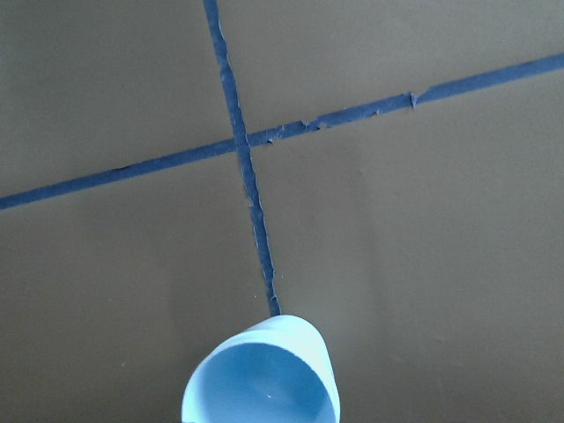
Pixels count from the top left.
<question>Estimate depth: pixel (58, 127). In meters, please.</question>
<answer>Approx. 0.325 m.</answer>
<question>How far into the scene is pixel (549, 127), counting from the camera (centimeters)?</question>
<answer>Approx. 27.1 cm.</answer>
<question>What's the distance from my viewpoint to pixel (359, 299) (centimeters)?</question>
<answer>Approx. 28.9 cm.</answer>
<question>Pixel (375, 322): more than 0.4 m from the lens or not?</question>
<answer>No.</answer>
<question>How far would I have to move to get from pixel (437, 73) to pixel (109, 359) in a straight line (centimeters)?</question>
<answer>Approx. 32.3 cm.</answer>
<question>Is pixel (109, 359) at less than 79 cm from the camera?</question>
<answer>Yes.</answer>
